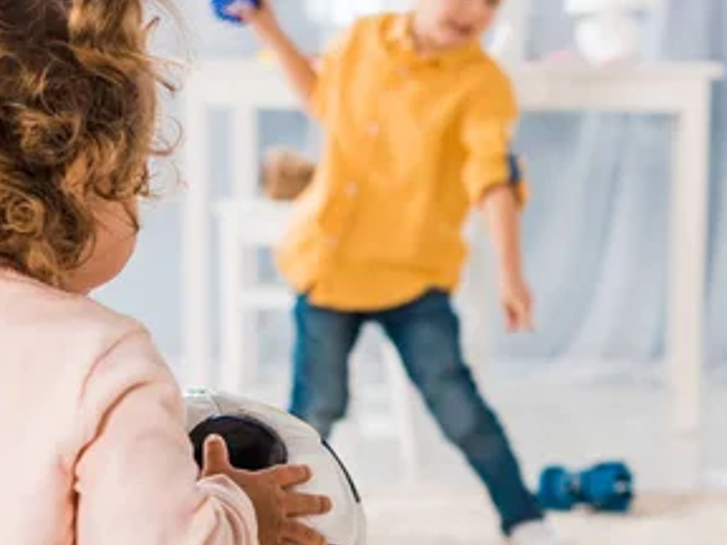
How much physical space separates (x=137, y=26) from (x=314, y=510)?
336mm

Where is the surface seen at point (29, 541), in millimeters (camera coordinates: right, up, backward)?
(-181, -146, -1027)

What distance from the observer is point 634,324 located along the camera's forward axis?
3802 mm

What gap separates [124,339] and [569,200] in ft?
9.19

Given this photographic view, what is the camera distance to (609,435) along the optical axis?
10.5 feet

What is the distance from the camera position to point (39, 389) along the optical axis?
3.37ft

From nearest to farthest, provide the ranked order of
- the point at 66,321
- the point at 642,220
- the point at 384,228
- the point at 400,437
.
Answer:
the point at 66,321
the point at 384,228
the point at 400,437
the point at 642,220

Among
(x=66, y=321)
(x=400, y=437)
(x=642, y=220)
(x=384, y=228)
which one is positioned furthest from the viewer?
(x=642, y=220)

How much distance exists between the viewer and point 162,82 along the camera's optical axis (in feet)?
3.62

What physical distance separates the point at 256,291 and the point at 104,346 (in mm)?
2079

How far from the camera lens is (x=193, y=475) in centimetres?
103

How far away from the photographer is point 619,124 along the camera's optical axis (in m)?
3.74

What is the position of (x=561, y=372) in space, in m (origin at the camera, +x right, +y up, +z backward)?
(0.40, -0.20, -3.79)

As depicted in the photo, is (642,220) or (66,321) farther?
(642,220)

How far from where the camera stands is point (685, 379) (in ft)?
10.6

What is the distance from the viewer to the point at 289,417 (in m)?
1.26

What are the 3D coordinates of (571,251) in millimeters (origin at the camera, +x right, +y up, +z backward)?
(424, 44, -3794)

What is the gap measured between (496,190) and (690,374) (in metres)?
1.07

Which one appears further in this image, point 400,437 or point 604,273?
point 604,273

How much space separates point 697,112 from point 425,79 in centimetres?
97

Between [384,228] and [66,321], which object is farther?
[384,228]

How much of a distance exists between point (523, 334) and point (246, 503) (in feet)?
9.06

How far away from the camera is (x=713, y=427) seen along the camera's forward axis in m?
3.28
